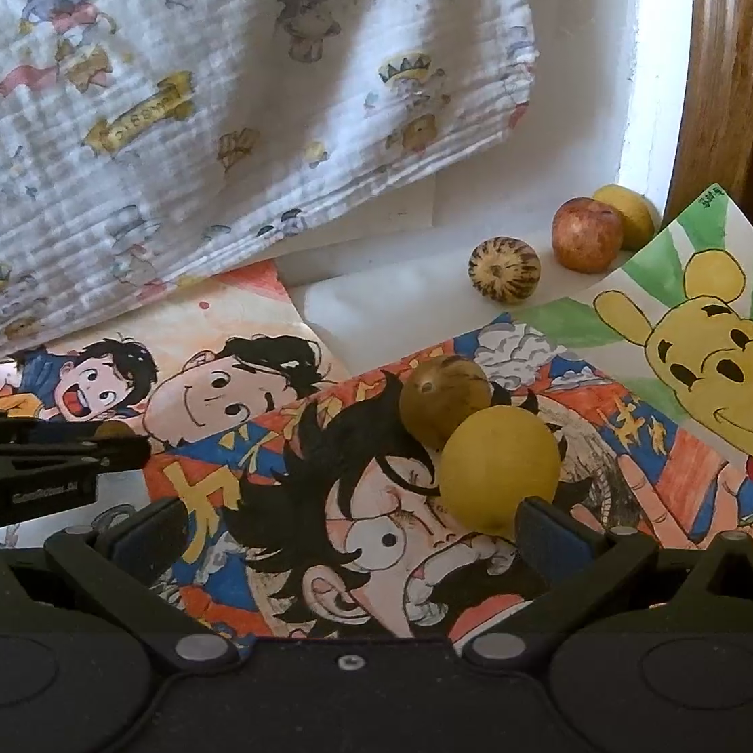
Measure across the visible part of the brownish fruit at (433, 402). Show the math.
Real size: about 4.9 cm
Opposite edges: (405, 428), (475, 364)
Apparent size = sqrt((475 - 405)^2 + (428 - 364)^2) = 95 px
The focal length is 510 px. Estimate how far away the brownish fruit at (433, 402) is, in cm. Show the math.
Depth = focal length * real size / apparent size = 510 * 4.9 / 95 = 26.3 cm
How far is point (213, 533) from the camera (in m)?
0.232
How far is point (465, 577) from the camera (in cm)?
21.1
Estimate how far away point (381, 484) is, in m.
0.252
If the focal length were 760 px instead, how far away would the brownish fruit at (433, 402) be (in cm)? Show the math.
Depth = focal length * real size / apparent size = 760 * 4.9 / 95 = 39.2 cm
